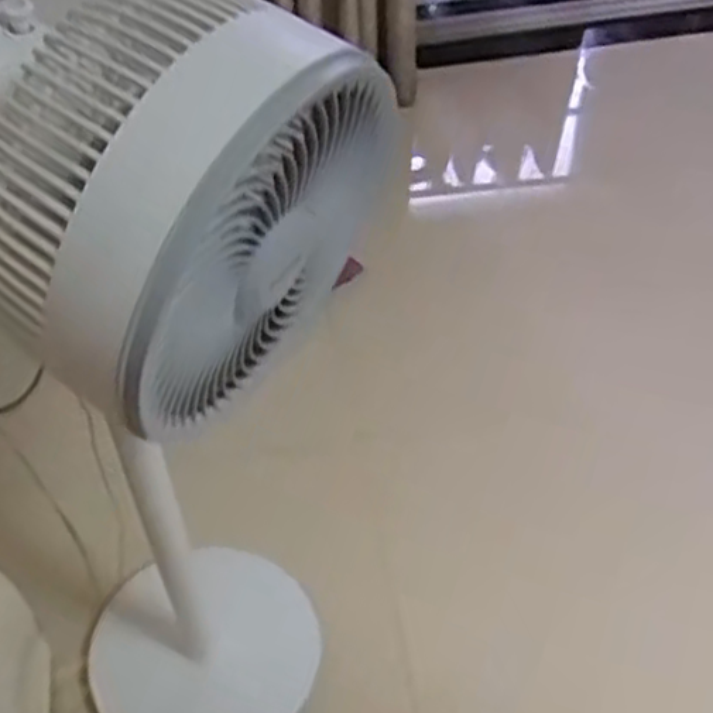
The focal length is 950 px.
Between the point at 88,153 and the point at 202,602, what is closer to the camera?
the point at 88,153

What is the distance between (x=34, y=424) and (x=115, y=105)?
92.4 cm

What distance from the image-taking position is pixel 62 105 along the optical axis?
58.9 cm

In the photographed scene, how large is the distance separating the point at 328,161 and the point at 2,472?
1.043 metres

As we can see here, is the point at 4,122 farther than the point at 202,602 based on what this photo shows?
No

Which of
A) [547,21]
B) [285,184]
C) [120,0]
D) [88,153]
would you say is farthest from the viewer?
[547,21]

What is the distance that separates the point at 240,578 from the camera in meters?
1.303

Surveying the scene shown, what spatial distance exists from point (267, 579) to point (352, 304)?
0.593 m

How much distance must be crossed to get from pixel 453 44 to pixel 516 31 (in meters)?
0.182

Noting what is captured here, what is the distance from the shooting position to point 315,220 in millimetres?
567

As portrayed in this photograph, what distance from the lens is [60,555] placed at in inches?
55.11

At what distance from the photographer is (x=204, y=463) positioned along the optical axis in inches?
59.11

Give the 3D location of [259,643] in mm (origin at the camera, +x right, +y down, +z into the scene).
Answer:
(-132, 387, 1278)

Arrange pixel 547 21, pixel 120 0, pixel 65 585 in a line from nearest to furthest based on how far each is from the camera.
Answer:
pixel 65 585 < pixel 120 0 < pixel 547 21

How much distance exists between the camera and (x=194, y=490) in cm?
148.8

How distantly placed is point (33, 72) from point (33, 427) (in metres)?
0.906

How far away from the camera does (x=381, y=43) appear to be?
2.147 meters

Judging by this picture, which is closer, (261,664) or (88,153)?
(88,153)

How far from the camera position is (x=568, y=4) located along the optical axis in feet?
8.283

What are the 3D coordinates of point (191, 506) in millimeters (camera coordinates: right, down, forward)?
(-266, 241, 1524)

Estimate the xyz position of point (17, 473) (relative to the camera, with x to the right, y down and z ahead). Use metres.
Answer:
(-0.509, 0.176, 1.413)

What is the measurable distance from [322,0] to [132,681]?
133.5cm

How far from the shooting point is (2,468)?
4.649 ft
